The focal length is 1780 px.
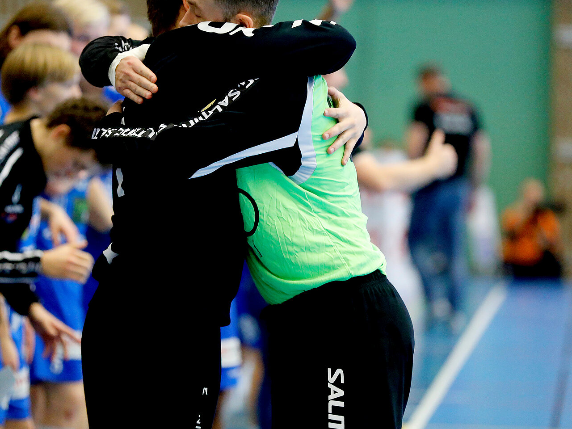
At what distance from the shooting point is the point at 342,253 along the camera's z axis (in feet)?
12.7

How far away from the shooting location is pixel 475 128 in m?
17.3

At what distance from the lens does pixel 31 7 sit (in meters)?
6.87

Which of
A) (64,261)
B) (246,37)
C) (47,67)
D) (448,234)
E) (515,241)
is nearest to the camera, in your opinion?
(246,37)

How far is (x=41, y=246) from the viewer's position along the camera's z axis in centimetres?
764

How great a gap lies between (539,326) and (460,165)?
1.72 metres

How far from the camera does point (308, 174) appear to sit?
12.5ft

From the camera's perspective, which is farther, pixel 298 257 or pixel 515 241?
pixel 515 241

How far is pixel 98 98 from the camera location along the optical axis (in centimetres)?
646

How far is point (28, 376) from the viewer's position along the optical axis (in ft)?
22.5

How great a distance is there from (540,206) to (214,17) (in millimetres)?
20760

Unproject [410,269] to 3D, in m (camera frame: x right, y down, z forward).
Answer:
(1.40, 0.62, 19.99)

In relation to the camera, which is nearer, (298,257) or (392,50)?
(298,257)

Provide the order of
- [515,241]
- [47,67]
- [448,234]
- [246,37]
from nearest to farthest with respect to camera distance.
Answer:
1. [246,37]
2. [47,67]
3. [448,234]
4. [515,241]

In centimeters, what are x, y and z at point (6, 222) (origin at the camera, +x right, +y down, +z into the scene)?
(-88, 2, 559)

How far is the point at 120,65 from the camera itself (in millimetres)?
3851

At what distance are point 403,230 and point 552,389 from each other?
7.11 m

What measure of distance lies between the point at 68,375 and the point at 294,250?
3.55m

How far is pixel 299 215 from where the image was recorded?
381 cm

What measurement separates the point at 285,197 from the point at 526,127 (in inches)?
933

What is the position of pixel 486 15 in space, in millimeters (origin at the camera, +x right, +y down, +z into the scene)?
(3041, -3014, 26909)

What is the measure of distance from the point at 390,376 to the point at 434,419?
6439mm

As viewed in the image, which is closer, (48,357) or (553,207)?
(48,357)
